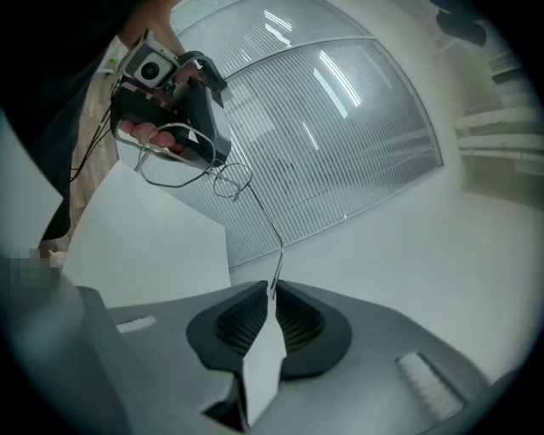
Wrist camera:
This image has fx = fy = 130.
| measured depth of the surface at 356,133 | 53.2cm |
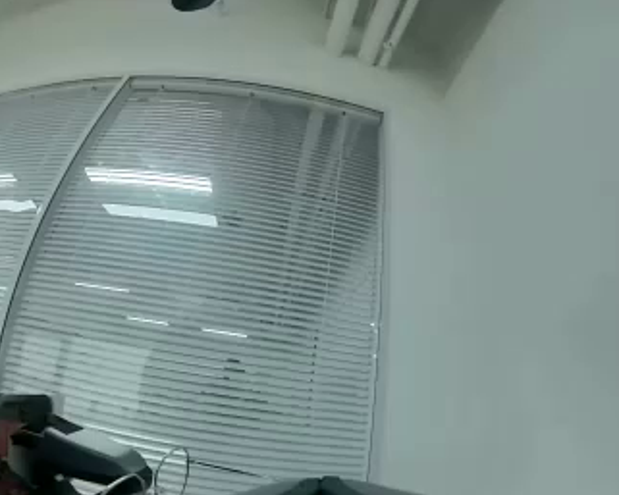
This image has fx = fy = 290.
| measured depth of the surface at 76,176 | 88.0cm |
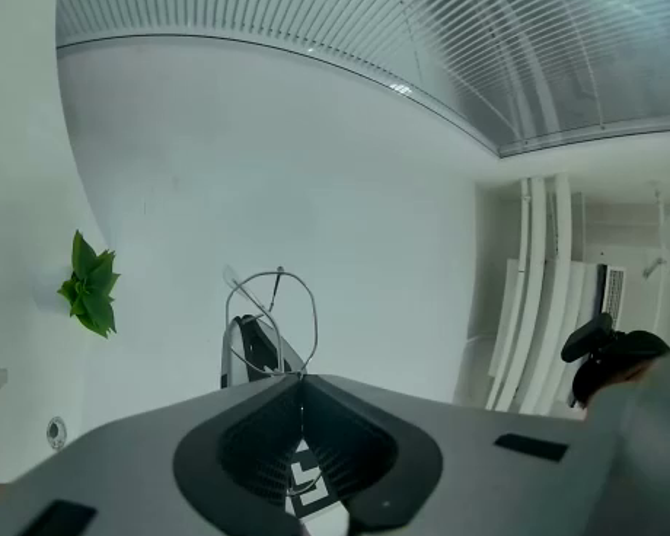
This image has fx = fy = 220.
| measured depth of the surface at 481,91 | 52.3cm |
